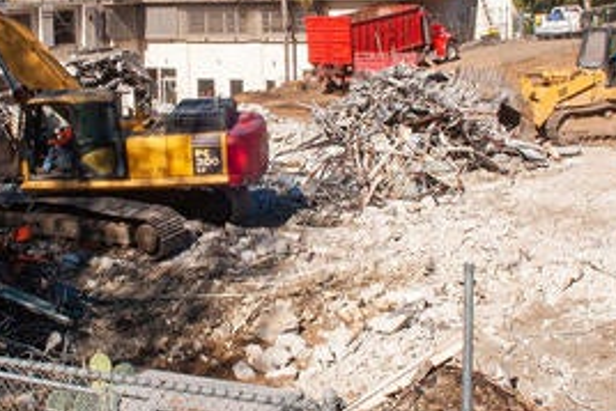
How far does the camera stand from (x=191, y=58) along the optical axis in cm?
4492

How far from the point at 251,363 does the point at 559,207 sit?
8055mm

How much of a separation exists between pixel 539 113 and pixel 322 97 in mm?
8644

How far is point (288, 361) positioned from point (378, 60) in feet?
67.8

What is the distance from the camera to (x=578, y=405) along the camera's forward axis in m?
11.1

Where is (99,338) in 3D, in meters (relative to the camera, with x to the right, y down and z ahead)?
(-2.28, 1.46, 13.52)

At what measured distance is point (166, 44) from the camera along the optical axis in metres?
45.1

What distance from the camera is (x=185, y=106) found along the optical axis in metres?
18.7

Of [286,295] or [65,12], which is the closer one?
[286,295]

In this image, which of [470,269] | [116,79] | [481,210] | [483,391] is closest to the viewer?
[470,269]

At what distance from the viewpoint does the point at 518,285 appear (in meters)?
14.5

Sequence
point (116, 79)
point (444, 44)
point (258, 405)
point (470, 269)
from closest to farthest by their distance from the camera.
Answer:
1. point (258, 405)
2. point (470, 269)
3. point (116, 79)
4. point (444, 44)

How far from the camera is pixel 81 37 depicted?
4255 cm

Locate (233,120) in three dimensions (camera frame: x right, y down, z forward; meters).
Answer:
(-1.07, -1.22, 17.68)

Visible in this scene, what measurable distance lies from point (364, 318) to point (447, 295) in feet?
3.51

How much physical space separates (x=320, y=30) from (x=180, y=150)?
657 inches

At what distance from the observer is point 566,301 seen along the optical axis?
45.6 feet

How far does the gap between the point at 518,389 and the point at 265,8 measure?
33.5 meters

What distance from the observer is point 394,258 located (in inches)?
631

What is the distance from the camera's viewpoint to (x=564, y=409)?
11.0 m

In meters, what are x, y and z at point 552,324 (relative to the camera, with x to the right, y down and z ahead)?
(2.55, 1.25, 13.23)

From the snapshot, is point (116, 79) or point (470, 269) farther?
point (116, 79)

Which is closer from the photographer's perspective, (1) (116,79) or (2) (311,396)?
(2) (311,396)
